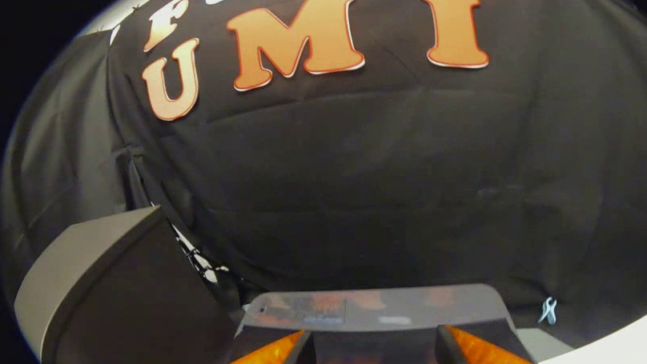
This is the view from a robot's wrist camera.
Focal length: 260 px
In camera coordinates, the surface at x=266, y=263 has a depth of 1022 millimeters.
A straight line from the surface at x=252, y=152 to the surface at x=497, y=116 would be 733 millimeters long.
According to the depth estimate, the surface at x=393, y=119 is 665 millimeters from the camera.
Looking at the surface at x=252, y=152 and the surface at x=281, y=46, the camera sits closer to the surface at x=281, y=46.
